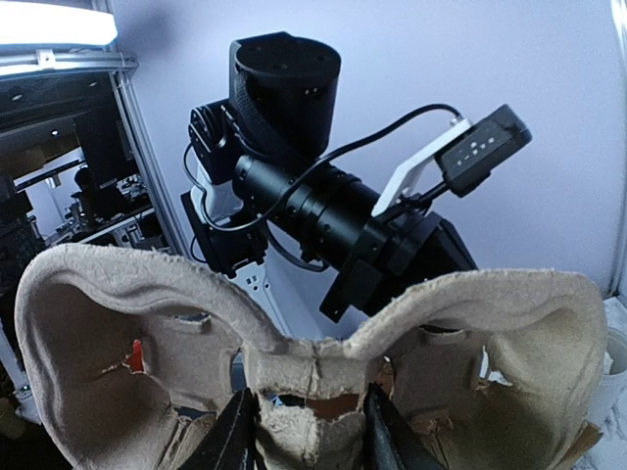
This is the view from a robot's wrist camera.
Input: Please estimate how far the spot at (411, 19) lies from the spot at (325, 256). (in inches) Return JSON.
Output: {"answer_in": 17.5}
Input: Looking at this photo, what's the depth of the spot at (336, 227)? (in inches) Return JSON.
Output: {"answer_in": 7.8}
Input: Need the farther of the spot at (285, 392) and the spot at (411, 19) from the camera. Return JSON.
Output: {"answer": "spot at (411, 19)"}
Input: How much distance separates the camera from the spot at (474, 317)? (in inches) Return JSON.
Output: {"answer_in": 3.1}
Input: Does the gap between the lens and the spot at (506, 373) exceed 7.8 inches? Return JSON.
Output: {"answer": false}
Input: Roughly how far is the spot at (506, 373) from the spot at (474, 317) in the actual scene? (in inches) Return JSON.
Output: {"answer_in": 2.0}
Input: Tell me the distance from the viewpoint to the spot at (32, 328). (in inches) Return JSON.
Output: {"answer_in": 3.3}
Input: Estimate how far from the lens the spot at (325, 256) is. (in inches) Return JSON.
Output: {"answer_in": 8.2}
